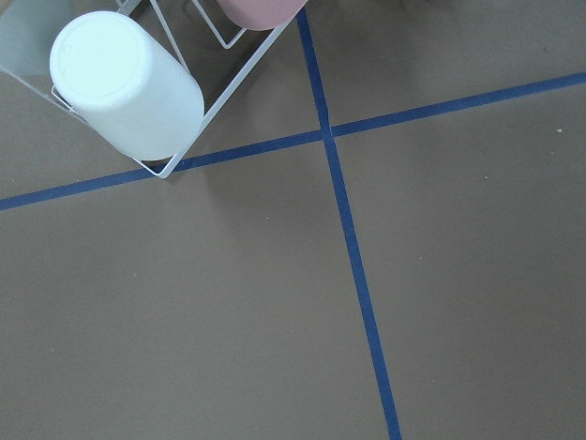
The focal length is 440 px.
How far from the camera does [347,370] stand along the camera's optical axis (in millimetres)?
370

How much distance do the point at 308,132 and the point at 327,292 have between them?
5.61 inches

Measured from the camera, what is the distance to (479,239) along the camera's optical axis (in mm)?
375

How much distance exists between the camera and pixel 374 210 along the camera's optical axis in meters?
0.38

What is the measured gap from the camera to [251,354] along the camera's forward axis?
375mm

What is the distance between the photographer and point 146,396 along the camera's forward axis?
376 millimetres

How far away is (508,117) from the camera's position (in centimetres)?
38.5

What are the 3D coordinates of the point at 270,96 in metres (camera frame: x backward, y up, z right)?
(-0.397, 0.112, -0.020)

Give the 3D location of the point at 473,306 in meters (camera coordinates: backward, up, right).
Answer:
(-0.370, -0.073, 0.154)

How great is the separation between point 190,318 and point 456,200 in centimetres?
25.3

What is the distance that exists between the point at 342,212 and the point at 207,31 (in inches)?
8.22

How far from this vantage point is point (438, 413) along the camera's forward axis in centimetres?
36.3

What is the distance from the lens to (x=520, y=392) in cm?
36.1

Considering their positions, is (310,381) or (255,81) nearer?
(310,381)

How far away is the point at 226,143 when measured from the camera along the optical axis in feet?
1.29

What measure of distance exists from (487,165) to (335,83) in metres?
0.15

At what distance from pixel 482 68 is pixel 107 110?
31.8cm

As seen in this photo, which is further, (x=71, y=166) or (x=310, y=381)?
(x=71, y=166)

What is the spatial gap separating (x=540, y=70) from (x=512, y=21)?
0.05 metres

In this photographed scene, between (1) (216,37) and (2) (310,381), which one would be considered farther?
(1) (216,37)

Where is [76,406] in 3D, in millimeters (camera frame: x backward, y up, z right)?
(-378, -163, -189)
